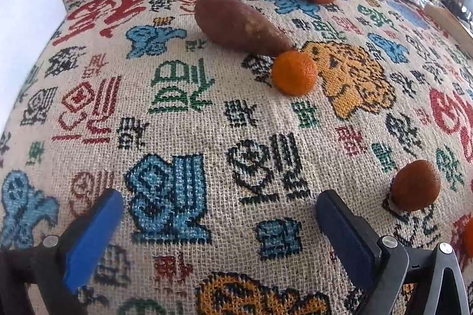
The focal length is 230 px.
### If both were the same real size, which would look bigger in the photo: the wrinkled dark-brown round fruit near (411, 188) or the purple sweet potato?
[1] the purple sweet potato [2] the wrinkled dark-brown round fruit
2

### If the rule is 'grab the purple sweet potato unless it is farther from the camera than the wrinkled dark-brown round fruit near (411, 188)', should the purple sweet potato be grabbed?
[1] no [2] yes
1

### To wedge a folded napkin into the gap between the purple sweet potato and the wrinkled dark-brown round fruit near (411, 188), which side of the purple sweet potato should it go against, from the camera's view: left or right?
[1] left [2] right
2

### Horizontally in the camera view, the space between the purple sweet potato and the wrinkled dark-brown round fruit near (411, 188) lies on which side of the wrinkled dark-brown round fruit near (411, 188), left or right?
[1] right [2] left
2

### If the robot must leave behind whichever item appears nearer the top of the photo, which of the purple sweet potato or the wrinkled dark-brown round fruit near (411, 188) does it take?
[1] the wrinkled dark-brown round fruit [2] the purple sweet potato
1

